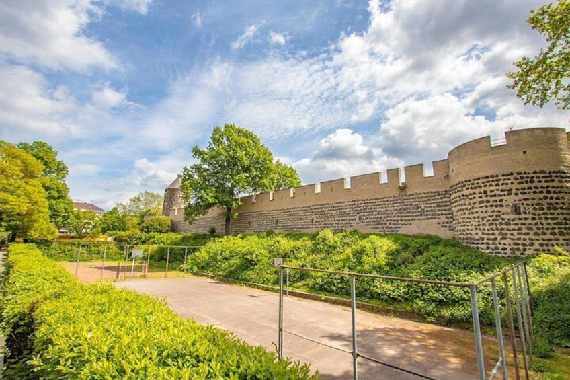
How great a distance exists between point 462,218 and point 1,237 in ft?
170

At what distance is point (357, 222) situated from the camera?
14.5 metres

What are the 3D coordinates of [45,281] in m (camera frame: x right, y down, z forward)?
(-4.66, 1.78, 5.38)

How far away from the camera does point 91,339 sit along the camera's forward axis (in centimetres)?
252

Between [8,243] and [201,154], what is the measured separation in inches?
672

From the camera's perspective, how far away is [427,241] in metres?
11.0

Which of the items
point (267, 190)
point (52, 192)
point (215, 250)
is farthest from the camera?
point (52, 192)

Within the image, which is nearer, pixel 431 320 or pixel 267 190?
pixel 431 320

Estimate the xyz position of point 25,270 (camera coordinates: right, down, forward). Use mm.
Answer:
(-6136, 1889, 6535)

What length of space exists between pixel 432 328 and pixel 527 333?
2273 millimetres

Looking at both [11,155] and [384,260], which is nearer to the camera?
[384,260]

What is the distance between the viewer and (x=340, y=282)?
9953 mm

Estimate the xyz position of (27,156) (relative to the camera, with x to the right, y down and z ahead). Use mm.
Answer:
(-17726, -2317, 19078)

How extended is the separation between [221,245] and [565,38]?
51.4ft

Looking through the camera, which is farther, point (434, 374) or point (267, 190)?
point (267, 190)

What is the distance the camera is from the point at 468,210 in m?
10.3

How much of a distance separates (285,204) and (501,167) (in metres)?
12.1

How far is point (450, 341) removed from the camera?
5855mm

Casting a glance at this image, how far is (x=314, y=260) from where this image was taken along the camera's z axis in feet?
38.7

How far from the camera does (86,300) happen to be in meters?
3.88

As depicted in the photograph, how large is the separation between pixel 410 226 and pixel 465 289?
524 cm

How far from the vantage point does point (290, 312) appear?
8.03 metres

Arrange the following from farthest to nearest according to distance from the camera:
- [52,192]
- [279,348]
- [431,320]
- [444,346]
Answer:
[52,192], [431,320], [444,346], [279,348]
